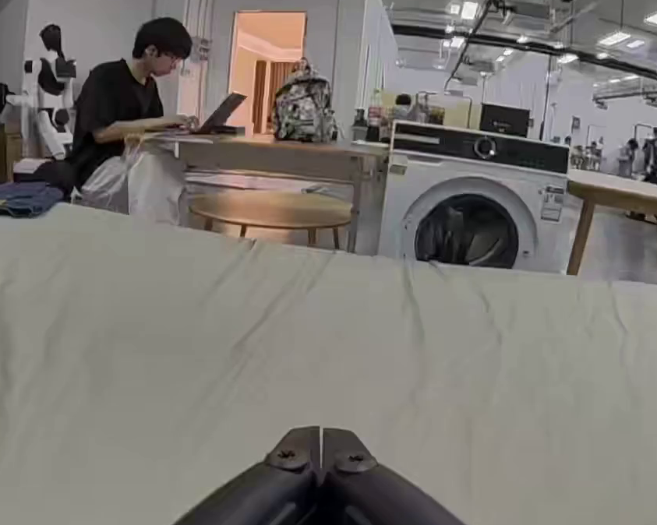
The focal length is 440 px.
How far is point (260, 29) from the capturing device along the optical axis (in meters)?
6.310

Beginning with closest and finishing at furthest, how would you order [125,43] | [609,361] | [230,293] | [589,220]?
[609,361] → [230,293] → [589,220] → [125,43]

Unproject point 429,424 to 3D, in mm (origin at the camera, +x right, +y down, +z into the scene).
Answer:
(97, 155, 400)

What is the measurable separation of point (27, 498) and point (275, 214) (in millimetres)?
1527

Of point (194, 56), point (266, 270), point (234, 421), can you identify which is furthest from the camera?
point (194, 56)

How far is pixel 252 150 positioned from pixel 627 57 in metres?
8.543

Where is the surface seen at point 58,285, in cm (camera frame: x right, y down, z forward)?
(-40.1, 3.9, 58.0)

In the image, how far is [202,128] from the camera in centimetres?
166.4

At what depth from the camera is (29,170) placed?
3.136m

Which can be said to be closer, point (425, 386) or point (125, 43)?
point (425, 386)

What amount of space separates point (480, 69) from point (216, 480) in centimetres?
867.5

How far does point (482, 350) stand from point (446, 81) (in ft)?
27.557

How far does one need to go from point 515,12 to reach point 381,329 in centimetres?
880.8

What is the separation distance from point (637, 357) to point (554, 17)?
9.110 metres

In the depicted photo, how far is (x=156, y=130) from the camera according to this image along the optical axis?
1.594m

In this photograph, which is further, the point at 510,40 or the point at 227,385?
the point at 510,40

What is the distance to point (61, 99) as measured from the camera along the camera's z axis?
3.228 m

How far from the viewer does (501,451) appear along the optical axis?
14.31 inches

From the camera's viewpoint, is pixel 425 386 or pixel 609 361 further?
pixel 609 361

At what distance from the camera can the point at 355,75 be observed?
19.495ft

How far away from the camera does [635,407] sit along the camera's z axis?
0.414m

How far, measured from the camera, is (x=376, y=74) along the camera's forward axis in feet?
23.961

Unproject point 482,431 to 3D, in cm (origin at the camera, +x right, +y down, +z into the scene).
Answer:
(14.6, 16.2, 39.0)
